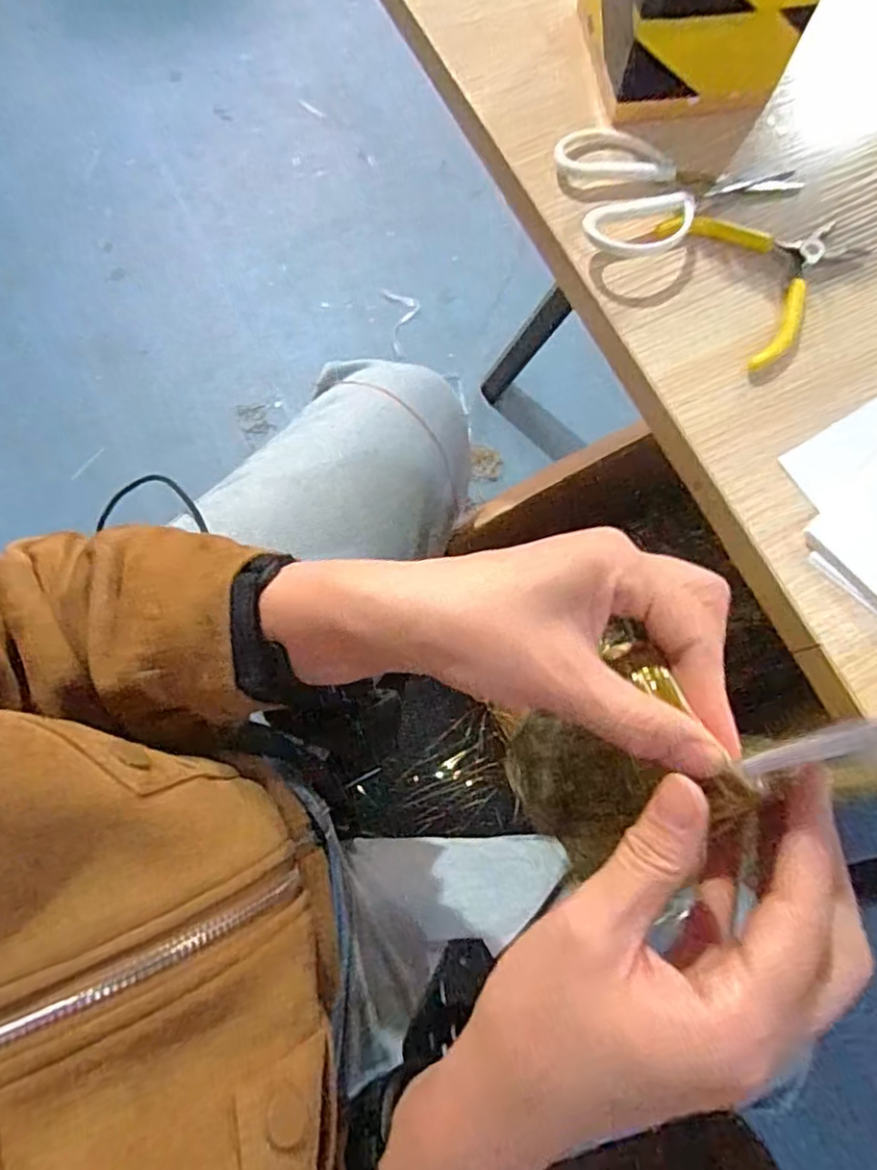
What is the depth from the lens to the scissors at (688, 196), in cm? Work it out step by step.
Edges: (561, 138), (794, 193)
Physical size parallel to the image plane ≈ 14.0 cm
Apparent size = sqrt((794 - 561)^2 + (193 - 138)^2) = 239 px
Focal length ≈ 650 px
Depth = focal length * physical size / apparent size = 650 * 14.0 / 239 = 38.1 cm
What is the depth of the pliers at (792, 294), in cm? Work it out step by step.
Edges: (674, 212), (781, 362)
Physical size parallel to the image plane ≈ 10.5 cm
Apparent size = sqrt((781 - 674)^2 + (362 - 212)^2) = 184 px
Depth = focal length * physical size / apparent size = 650 * 10.5 / 184 = 37.1 cm
